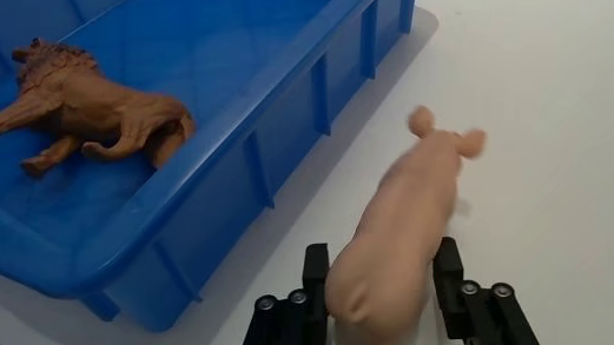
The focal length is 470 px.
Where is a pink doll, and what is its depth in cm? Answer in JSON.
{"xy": [400, 210], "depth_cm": 16.3}
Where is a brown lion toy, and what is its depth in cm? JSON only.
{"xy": [94, 110], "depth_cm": 19.4}
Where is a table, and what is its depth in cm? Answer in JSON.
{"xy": [606, 92], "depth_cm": 26.3}
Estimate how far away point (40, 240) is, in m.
0.114
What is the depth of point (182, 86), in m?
0.241
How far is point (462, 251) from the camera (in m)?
0.195
